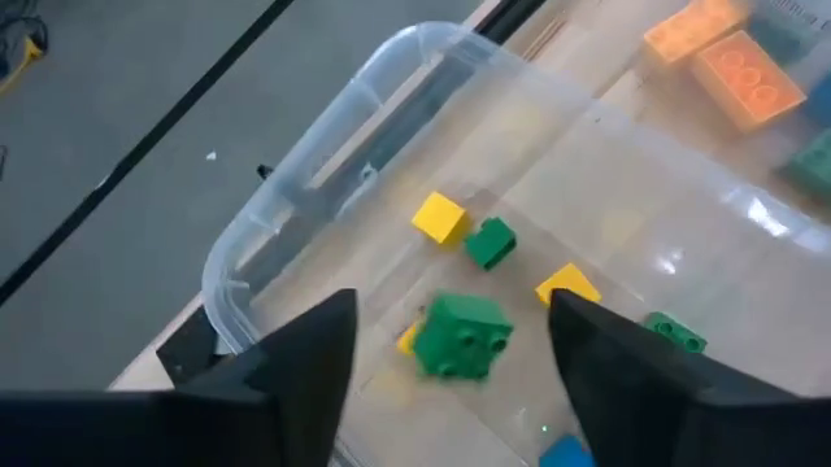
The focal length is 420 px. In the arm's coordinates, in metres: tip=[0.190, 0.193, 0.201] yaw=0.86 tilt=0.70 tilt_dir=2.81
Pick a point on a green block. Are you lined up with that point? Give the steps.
Green block: at (488, 244)
Spot straight below the gripper: (520, 342)
Error right in the image ≈ -0.015 m
Error up in the image ≈ 0.069 m
Image right, in the arm's axes = (cos(yaw), sin(yaw)) = (cos(0.86), sin(0.86)) = (0.652, 0.758)
Image up, in the arm's axes = (-sin(yaw), cos(yaw)) = (-0.758, 0.652)
Move = error right × image right + error up × image up = -0.015 × (0.652, 0.758) + 0.069 × (-0.758, 0.652) = (-0.062, 0.034) m
Target = tip + move = (0.190, 0.193) + (-0.062, 0.034) = (0.128, 0.227) m
Distance to move = √((-0.062)² + 0.034²) = 0.071 m
Lined up (within 0.02 m)? 0.071 ≥ 0.02, so no
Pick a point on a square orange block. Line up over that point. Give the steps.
Square orange block: at (757, 95)
Spot straight below the gripper: (520, 342)
Error right in the image ≈ 0.168 m
Error up in the image ≈ 0.156 m
Image right, in the arm's axes = (cos(yaw), sin(yaw)) = (cos(0.86), sin(0.86)) = (0.652, 0.758)
Image up, in the arm's axes = (-sin(yaw), cos(yaw)) = (-0.758, 0.652)
Move = error right × image right + error up × image up = 0.168 × (0.652, 0.758) + 0.156 × (-0.758, 0.652) = (-0.009, 0.229) m
Target = tip + move = (0.190, 0.193) + (-0.009, 0.229) = (0.181, 0.422) m
Distance to move = √((-0.009)² + 0.229²) = 0.229 m
Already lined up (within 0.02 m)? 0.229 ≥ 0.02, so no
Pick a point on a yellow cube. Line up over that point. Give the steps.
Yellow cube: at (439, 219)
Spot straight below the gripper: (520, 342)
Error right in the image ≈ -0.050 m
Error up in the image ≈ 0.087 m
Image right, in the arm's axes = (cos(yaw), sin(yaw)) = (cos(0.86), sin(0.86)) = (0.652, 0.758)
Image up, in the arm's axes = (-sin(yaw), cos(yaw)) = (-0.758, 0.652)
Move = error right × image right + error up × image up = -0.050 × (0.652, 0.758) + 0.087 × (-0.758, 0.652) = (-0.099, 0.019) m
Target = tip + move = (0.190, 0.193) + (-0.099, 0.019) = (0.091, 0.212) m
Distance to move = √((-0.099)² + 0.019²) = 0.101 m
Already lined up (within 0.02 m)? 0.101 ≥ 0.02, so no
